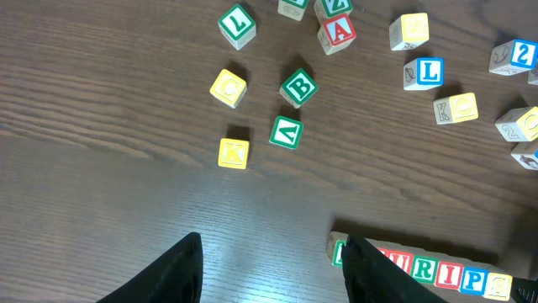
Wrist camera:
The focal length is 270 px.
### Would moving the gripper leftward in the image take it from the wooden cube @ (408, 29) toward the block @ (236, 22)?
Yes

### If a visual-servo error is the yellow-topped cube @ (229, 88)'s pixel position minus the wooden cube @ (408, 29)'s, does the x part of that error point right or left?
Left

